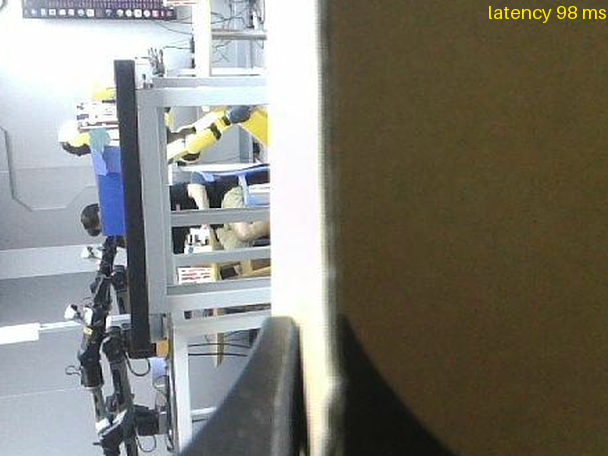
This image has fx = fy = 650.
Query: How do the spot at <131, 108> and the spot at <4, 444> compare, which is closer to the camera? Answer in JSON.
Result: {"estimate": "spot at <131, 108>"}
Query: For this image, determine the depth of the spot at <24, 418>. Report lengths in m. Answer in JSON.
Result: {"estimate_m": 4.03}
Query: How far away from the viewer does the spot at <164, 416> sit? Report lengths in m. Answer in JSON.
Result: {"estimate_m": 2.36}
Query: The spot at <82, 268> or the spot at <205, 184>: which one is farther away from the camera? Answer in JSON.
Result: {"estimate": "spot at <82, 268>"}
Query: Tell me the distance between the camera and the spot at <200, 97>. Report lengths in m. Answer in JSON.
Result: {"estimate_m": 1.97}
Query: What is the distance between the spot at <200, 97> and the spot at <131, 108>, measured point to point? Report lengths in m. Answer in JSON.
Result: {"estimate_m": 0.23}
